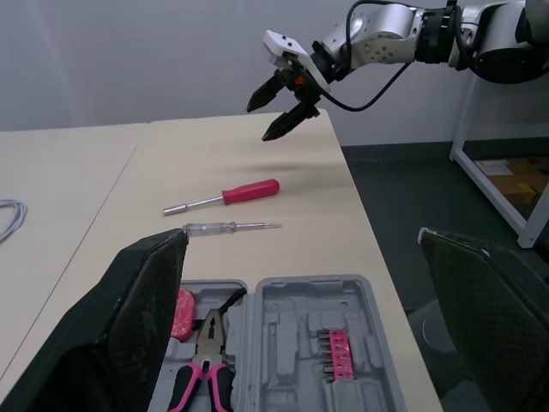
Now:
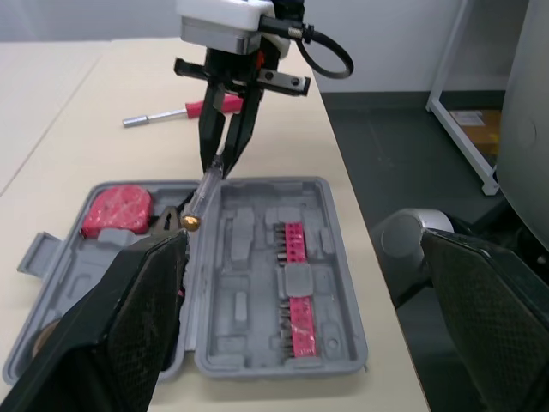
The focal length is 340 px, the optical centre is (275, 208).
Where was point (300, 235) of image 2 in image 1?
[346, 345]
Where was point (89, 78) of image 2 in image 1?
[131, 162]
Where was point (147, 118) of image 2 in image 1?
[185, 206]
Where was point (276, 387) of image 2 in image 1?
out of view
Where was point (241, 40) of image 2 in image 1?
moved
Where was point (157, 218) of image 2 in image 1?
[201, 323]
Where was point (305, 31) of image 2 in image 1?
moved
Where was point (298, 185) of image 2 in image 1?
[339, 284]
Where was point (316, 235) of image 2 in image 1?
[361, 343]
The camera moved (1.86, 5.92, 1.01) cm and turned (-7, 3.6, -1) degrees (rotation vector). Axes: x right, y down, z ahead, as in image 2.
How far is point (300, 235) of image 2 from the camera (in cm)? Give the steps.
Same point in image 1: (346, 345)
Lens distortion: small
With the camera's turn undone = (346, 345) rotated by (7, -3.6, 1) degrees = (320, 299)
Disparity in y = 299 - 235 = 64 px
Pixels from centre = 299 - 208 = 91 px
Depth = (focal length * move down - pixels from centre * move ahead) / disparity = (340 * 5.92 - 91 * 1.01) / 64 = (2012.8 - 91.91) / 64 = 1920.89 / 64 = 30.0 cm
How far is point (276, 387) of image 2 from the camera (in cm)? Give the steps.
Same point in image 1: out of view, so can't triangulate
Depth by eye ~ 22.6 cm
